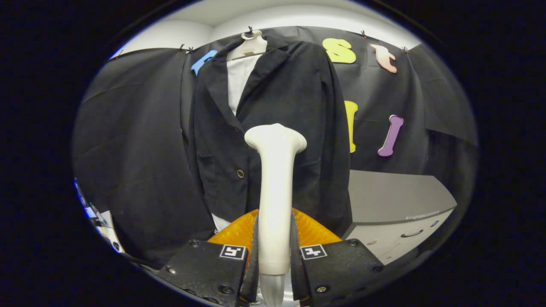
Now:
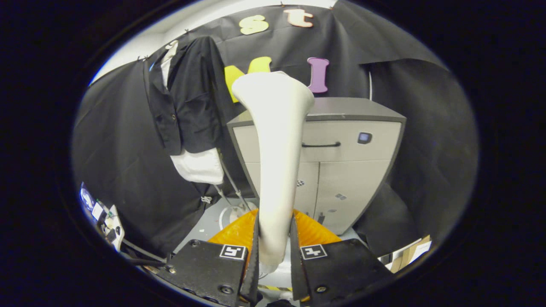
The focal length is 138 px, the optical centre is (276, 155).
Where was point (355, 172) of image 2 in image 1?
hidden
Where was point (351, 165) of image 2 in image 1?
hidden
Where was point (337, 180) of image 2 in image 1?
hidden
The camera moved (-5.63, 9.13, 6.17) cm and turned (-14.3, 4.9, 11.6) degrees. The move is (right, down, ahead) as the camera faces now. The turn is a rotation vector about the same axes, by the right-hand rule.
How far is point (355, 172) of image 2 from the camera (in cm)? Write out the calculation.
Same point in image 1: hidden, so can't triangulate
Depth ≈ 29.8 cm
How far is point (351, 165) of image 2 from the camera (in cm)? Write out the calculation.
Same point in image 1: hidden, so can't triangulate
Depth ≈ 29.1 cm
